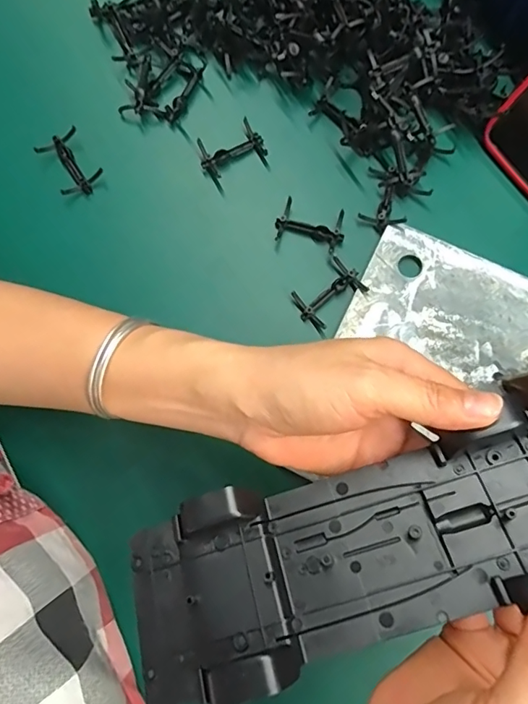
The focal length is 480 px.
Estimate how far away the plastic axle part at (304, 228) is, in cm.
35.4
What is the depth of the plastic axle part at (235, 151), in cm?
36.9
